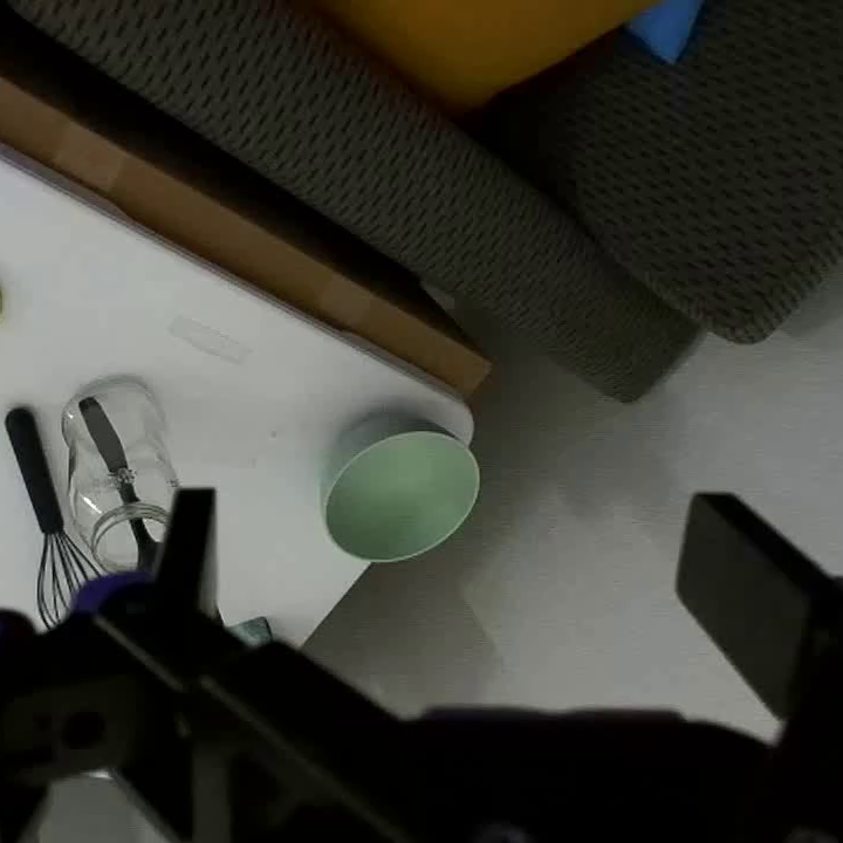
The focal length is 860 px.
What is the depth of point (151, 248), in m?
0.658
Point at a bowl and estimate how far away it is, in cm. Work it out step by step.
Pixel: (402, 500)
Edges: (323, 488), (479, 488)
Apparent size = 479 - 323 = 156 px
Real size: about 15.5 cm
Depth = focal length * real size / apparent size = 860 * 15.5 / 156 = 85.4 cm
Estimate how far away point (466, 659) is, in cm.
111.7
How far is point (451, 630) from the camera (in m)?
1.147
